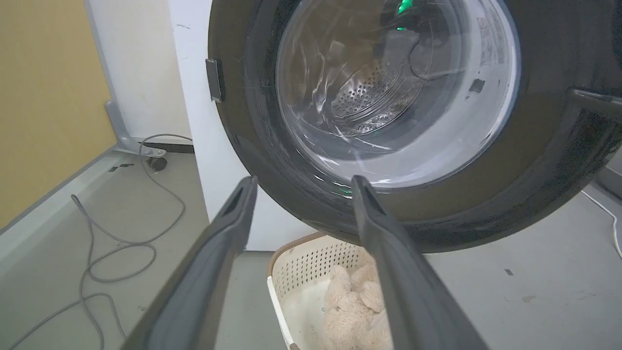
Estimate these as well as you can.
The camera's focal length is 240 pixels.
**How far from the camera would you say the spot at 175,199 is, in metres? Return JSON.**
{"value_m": 0.808}

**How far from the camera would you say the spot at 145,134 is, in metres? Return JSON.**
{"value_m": 0.997}

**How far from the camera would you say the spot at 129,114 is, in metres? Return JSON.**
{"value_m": 0.945}

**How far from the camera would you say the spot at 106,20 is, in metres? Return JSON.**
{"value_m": 0.762}

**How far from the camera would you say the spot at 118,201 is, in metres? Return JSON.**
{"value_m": 0.780}

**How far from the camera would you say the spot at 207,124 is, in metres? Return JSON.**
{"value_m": 0.419}

